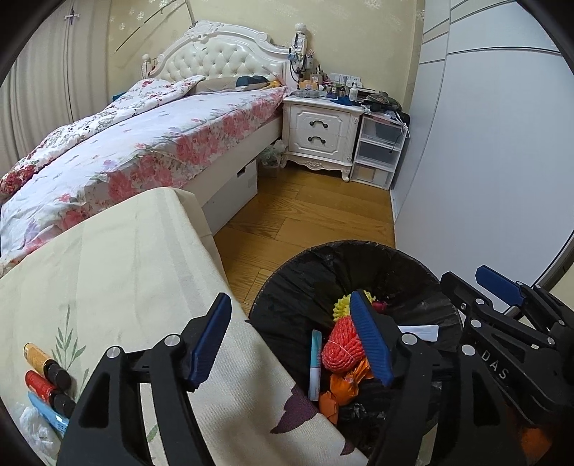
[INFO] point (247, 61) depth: 1358 mm
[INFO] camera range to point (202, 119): 706 mm
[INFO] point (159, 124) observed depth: 648 mm
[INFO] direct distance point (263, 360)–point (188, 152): 730 mm
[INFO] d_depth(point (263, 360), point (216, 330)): 34 mm
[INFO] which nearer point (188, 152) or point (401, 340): point (401, 340)
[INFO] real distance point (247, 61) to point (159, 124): 1281 mm
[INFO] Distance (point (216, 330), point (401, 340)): 81 mm
